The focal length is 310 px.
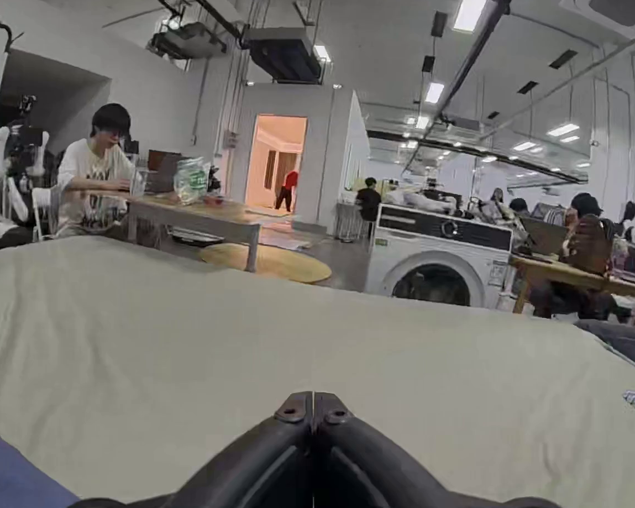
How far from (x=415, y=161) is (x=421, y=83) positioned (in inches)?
76.34

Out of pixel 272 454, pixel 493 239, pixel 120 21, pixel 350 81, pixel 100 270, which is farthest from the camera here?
pixel 350 81

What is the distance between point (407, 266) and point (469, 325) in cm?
50.3

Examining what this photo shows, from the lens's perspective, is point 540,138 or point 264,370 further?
point 540,138

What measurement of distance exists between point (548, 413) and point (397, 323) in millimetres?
416

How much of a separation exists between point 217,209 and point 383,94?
7.07 m

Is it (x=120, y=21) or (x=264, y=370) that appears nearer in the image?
(x=264, y=370)

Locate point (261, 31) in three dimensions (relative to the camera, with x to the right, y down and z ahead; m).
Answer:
(-0.943, -3.801, 4.450)

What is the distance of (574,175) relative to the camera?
237.30 inches

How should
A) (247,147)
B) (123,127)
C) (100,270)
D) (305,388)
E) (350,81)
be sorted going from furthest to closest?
(350,81), (247,147), (123,127), (100,270), (305,388)

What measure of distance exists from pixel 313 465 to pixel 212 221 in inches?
42.67

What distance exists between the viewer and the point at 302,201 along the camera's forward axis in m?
6.34

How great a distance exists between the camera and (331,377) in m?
0.47

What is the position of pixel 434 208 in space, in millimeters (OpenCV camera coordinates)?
(598, -236, 1534)

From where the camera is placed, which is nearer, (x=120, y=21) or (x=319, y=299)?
(x=319, y=299)

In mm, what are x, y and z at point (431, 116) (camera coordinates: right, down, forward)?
(2842, -3431, 7058)

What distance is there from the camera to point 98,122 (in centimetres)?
134.1

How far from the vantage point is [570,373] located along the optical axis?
0.52 m

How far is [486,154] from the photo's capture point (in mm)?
6784

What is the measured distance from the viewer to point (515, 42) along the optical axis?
5.00m

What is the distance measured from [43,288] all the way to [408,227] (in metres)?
1.23

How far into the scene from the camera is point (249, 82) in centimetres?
610.4

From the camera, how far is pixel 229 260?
65.78 inches
